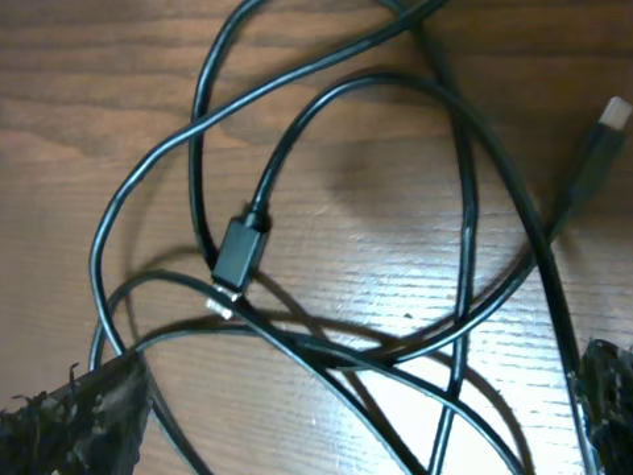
Find the depth of point (313, 323). 170 mm.
Give me the range from the camera to point (507, 182). 128 mm.
Work out how far point (594, 178) is from point (507, 182). 24 mm.
Depth reading at point (594, 178)? 117 mm.
Find the depth of point (632, 104). 113 mm.
Which is closer to the camera if you compare point (536, 52) and point (410, 182)? Point (536, 52).
From this vantage point, how far off is point (583, 449)? 131 mm.
